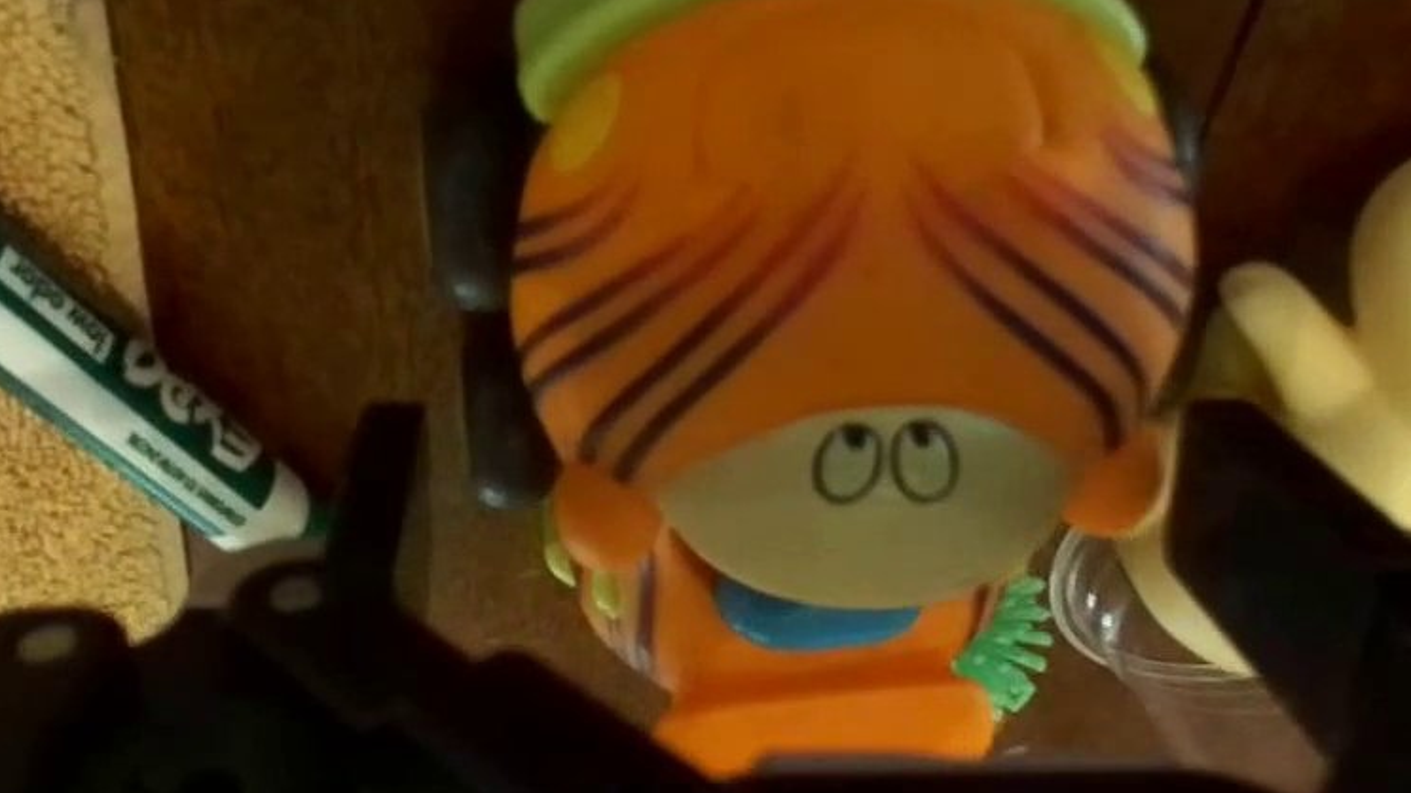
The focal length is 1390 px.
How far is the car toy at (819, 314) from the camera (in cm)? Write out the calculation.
Actual size ≈ 7.1 cm
Endpoints: (514, 331), (1192, 294)
Size in the image = √((1192 - 514)² + (331 - 294)²) = 679 px
Distance from the camera = focal length × actual size / size in the image = 1390 × 7.1 / 679 = 14.5 cm
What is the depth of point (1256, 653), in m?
0.142
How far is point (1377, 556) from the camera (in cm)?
12.6
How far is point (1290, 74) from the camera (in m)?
0.190
